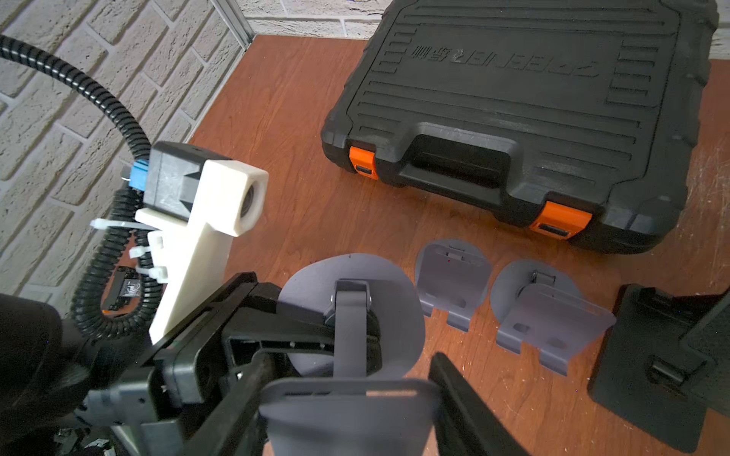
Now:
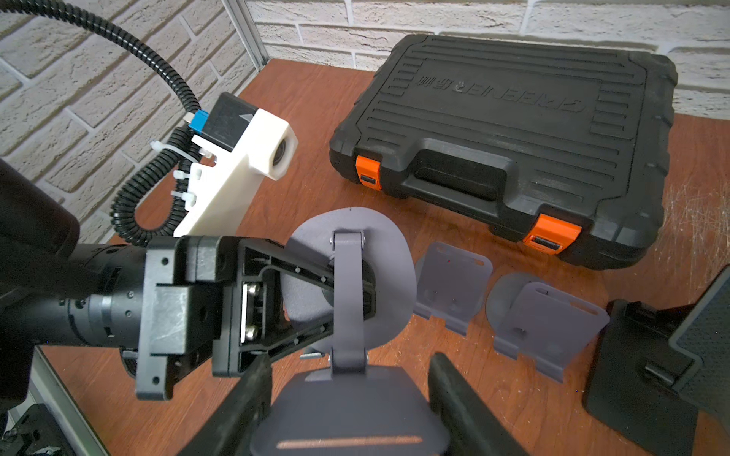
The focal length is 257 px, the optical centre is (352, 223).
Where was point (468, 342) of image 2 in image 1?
[471, 334]
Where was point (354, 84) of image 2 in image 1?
[345, 57]
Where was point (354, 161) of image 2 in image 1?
[347, 153]
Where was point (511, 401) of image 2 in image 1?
[515, 390]
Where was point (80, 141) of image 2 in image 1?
[76, 154]
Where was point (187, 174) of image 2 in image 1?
moved
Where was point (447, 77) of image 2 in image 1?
[444, 46]
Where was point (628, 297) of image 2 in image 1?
[643, 281]
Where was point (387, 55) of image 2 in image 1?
[378, 20]
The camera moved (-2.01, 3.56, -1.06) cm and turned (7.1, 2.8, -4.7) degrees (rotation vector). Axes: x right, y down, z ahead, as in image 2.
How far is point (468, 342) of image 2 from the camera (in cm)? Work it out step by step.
In image 1: (471, 334)
Lens distortion: small, but non-square pixels can throw off triangulation
Depth ≈ 28.3 cm
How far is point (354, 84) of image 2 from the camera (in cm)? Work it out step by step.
In image 1: (345, 57)
Lens distortion: small, but non-square pixels can throw off triangulation
Depth ≈ 54.6 cm
